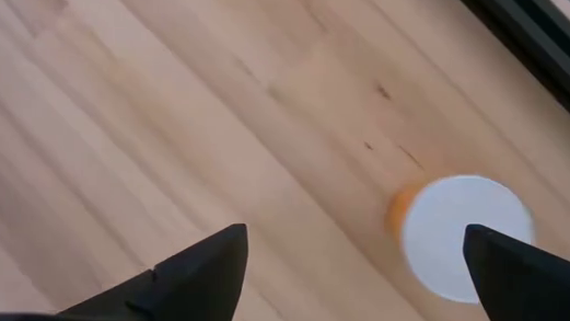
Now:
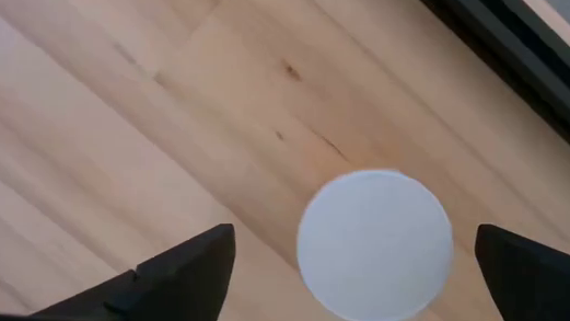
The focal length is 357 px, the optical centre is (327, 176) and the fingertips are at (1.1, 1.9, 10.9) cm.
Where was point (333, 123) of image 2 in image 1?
[414, 138]
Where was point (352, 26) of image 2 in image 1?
[437, 57]
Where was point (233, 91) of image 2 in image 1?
[332, 106]
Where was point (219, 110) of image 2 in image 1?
[319, 120]
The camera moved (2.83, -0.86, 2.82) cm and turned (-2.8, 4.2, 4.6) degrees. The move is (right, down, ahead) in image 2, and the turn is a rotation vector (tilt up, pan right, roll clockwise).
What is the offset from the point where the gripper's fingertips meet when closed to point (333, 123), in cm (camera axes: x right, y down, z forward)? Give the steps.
Same point in image 1: (414, 138)
Lens distortion: small
Corrected for the turn = (414, 138) rotated by (2.8, -4.2, -4.6) degrees = (383, 115)
Shift in x = 383 − 333 = 50 px
Pixels from centre = 383 − 327 = 56 px
Depth = (focal length × move right − pixels from centre × move ahead) ÷ shift = (357 × 2.83 − 56 × 2.82) ÷ 50 = (1010.31 − 157.92) ÷ 50 = 852.39 ÷ 50 = 17.0 cm
Right of the camera = (x − centre x) × depth ÷ focal length = (333 − 327) × 17.0 ÷ 357 = 0.3 cm
Down from the camera = (y − centre y) × depth ÷ focal length = (123 − 176) × 17.0 ÷ 357 = -2.5 cm
Offset = (right, down, depth) − fingertips = (0.3, -2.5, 17.0) − (1.1, 1.9, 10.9) = (-0.8, -4.4, 6.1) cm
Would the fingertips close on that exact spot? no
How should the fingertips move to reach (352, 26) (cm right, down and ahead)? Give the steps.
Same point in image 1: (437, 57)
Lens distortion: small
Corrected for the turn = (437, 57) rotated by (2.8, -4.2, -4.6) degrees = (400, 32)
Shift in x = 400 − 352 = 48 px
Pixels from centre = 400 − 327 = 73 px
Depth = (focal length × move right − pixels from centre × move ahead) ÷ shift = (357 × 2.83 − 73 × 2.82) ÷ 48 = (1010.31 − 205.86) ÷ 48 = 804.45 ÷ 48 = 16.8 cm
Right of the camera = (x − centre x) × depth ÷ focal length = (352 − 327) × 16.8 ÷ 357 = 1.2 cm
Down from the camera = (y − centre y) × depth ÷ focal length = (26 − 176) × 16.8 ÷ 357 = -7.1 cm
Offset = (right, down, depth) − fingertips = (1.2, -7.1, 16.8) − (1.1, 1.9, 10.9) = (0.1, -9.0, 5.9) cm
Would the fingertips close on that exact spot? no
